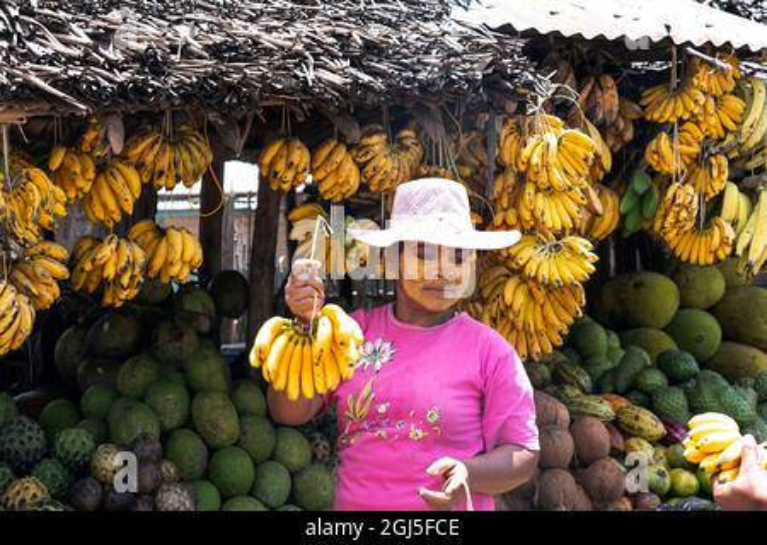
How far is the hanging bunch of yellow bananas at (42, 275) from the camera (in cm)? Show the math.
Opposite edges: (19, 291), (65, 248)
True span ≈ 21.6 cm
Span in pixels = sqrt((65 - 19)^2 + (291 - 248)^2) = 63 px
Focal length ≈ 1150 px
Distance from the camera = focal length * true span / span in pixels = 1150 * 21.6 / 63 = 394.3 cm
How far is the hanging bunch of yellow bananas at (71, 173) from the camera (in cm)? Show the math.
Opposite edges: (72, 148), (72, 201)
True span ≈ 19.1 cm
Span in pixels = 201 - 148 = 53 px
Distance from the camera = focal length * true span / span in pixels = 1150 * 19.1 / 53 = 414.4 cm
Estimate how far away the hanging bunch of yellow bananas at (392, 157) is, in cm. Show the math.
Opposite edges: (352, 154), (422, 154)
True span ≈ 27.7 cm
Span in pixels = 422 - 352 = 70 px
Distance from the camera = focal length * true span / span in pixels = 1150 * 27.7 / 70 = 455.1 cm
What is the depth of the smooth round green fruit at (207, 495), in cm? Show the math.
Opposite edges: (206, 479), (206, 510)
True span ≈ 12.0 cm
Span in pixels = 510 - 479 = 31 px
Distance from the camera = focal length * true span / span in pixels = 1150 * 12.0 / 31 = 445.2 cm
